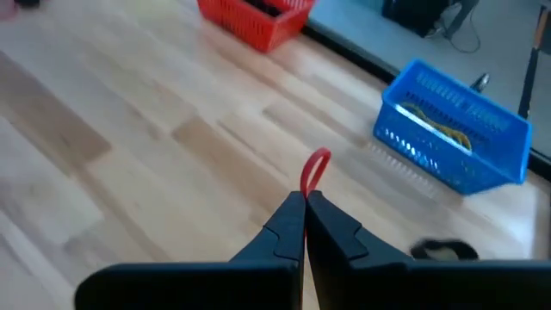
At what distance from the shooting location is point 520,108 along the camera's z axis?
6.808ft

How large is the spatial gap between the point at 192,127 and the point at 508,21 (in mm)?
4067

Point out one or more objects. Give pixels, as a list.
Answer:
- red rubber band (313, 170)

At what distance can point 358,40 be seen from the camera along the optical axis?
217.0cm

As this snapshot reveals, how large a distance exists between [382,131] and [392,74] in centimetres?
12.3

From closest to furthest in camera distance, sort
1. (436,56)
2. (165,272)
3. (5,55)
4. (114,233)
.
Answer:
(165,272) → (114,233) → (5,55) → (436,56)

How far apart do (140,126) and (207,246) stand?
140 mm

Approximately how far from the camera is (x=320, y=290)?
3.10 inches

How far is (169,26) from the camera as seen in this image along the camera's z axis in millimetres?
382

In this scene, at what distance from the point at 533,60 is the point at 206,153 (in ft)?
11.55

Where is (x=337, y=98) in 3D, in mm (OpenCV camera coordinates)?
(73, -73, 362)

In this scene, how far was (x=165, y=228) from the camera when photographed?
0.22m

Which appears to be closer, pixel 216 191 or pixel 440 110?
pixel 216 191

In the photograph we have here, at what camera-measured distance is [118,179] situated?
238mm

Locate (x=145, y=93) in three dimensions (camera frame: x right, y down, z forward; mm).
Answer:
(-147, -66, 301)

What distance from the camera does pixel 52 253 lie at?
19.6 centimetres

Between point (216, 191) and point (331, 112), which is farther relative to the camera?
point (331, 112)

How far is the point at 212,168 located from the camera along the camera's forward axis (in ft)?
0.87
